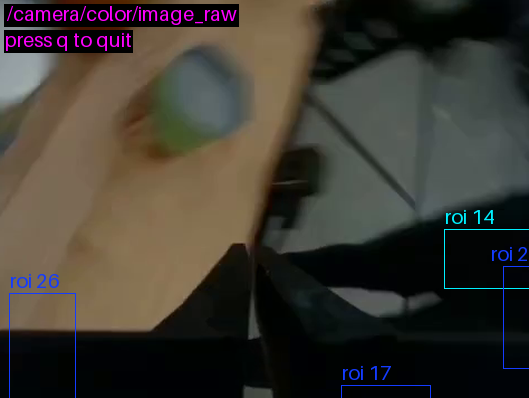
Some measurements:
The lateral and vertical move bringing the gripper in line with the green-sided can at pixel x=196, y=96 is 3 centimeters left and 4 centimeters up.
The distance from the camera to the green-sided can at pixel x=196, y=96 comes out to 26 centimeters.
